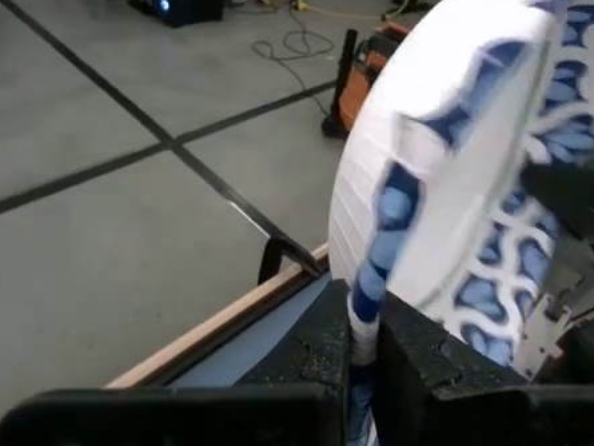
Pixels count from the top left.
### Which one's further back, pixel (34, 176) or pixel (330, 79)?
Measured from the camera, the farther of pixel (34, 176) and pixel (330, 79) is pixel (330, 79).

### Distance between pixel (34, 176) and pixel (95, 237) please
A string stretched from pixel (34, 176) to pixel (95, 237) would measure 0.49 m.

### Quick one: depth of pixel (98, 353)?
The estimated depth of pixel (98, 353) from the camera is 1.43 m.

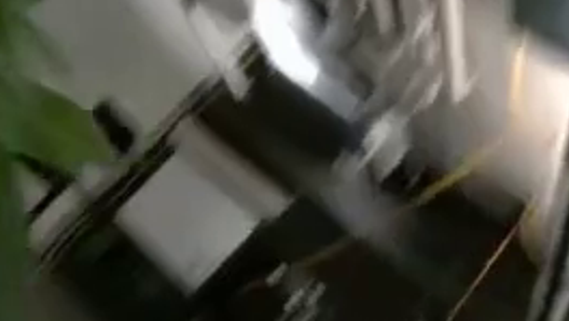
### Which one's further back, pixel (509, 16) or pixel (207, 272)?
Measured from the camera, the farther of pixel (509, 16) and pixel (207, 272) is pixel (207, 272).

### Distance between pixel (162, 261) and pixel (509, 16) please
A string stretched from pixel (162, 261) to pixel (509, 16) would measure 2.24 m.

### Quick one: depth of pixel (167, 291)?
The estimated depth of pixel (167, 291) from the camera is 3.86 m.

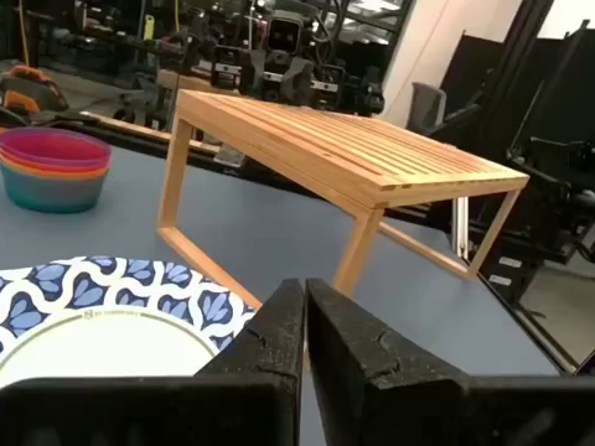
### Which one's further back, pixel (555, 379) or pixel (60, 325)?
Measured from the camera, the farther of pixel (555, 379) and pixel (60, 325) is pixel (60, 325).

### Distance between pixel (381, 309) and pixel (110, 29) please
A string stretched from pixel (381, 309) to pixel (110, 29) would measure 4.83 m.

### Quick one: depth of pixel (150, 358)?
The estimated depth of pixel (150, 358) from the camera is 0.26 m.

